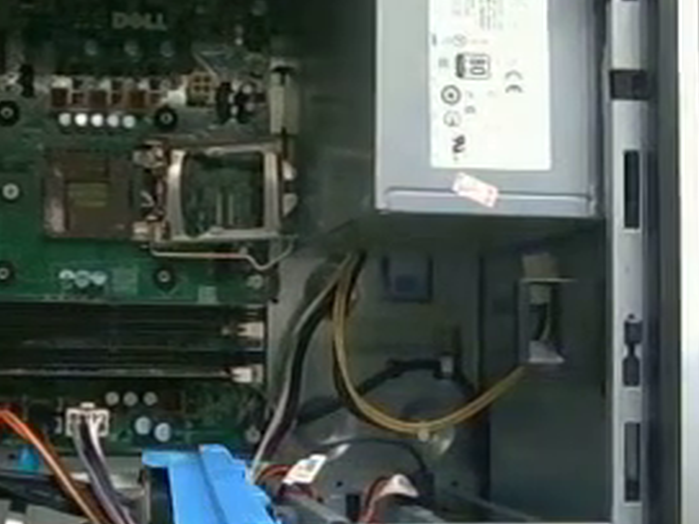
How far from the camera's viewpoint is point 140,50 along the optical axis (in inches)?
18.79

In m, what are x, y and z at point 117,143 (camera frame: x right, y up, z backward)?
(-0.108, 0.056, -0.471)

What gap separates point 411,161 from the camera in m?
0.360

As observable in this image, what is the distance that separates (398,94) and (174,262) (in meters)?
0.159

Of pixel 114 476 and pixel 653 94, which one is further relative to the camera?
pixel 114 476

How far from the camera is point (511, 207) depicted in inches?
14.50

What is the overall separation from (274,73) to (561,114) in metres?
0.165

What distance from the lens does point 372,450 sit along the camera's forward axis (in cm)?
47.9

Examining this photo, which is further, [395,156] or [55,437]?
[55,437]

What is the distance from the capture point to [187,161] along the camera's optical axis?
47.7 centimetres

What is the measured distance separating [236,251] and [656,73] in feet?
0.639

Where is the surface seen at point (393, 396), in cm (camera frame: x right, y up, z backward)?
(2.0, -6.5, -50.4)

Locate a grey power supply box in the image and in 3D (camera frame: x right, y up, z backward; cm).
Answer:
(473, 40), at (4.1, 7.6, -37.0)

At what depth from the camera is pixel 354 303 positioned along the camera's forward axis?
504mm

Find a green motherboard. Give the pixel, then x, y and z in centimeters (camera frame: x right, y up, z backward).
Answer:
[37,174], at (-14.4, 4.1, -46.0)

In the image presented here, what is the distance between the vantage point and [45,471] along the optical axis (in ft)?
1.346

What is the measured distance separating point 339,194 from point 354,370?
126 mm

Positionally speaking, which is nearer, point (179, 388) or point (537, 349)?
point (537, 349)

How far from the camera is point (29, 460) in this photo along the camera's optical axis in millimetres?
412
